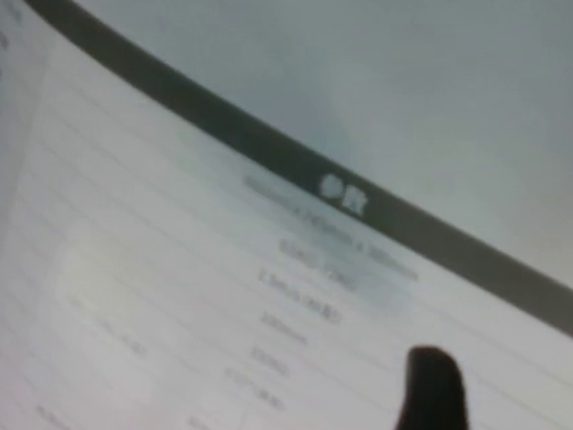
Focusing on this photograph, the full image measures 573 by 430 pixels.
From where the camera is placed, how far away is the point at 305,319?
0.576 ft

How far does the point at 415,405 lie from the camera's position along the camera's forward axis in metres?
0.10

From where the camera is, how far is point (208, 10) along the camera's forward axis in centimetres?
17.0

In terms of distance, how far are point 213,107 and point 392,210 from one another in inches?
1.78

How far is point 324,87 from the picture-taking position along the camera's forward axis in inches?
6.31

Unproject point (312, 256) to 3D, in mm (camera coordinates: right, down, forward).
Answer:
(5, 9, 171)

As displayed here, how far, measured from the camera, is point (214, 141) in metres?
0.18

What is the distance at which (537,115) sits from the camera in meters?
0.14

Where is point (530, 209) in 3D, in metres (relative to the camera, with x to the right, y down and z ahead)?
(0.045, -0.001, 0.147)

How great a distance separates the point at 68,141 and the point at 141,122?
0.86 inches

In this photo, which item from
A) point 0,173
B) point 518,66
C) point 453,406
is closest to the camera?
point 453,406

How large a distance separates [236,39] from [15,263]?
88mm

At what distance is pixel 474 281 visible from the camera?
15.5cm

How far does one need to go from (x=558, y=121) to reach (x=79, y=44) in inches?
4.30

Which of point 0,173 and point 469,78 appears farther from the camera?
point 0,173

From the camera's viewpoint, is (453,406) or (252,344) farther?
(252,344)

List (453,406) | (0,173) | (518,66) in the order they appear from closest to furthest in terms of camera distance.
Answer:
(453,406)
(518,66)
(0,173)

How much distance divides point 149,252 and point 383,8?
81mm

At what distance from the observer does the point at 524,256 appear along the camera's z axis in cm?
14.9

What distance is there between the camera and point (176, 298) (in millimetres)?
192

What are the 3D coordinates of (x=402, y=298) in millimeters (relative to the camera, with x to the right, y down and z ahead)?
(23, 17, 163)

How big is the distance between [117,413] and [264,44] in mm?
103

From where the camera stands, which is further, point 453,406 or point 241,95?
point 241,95
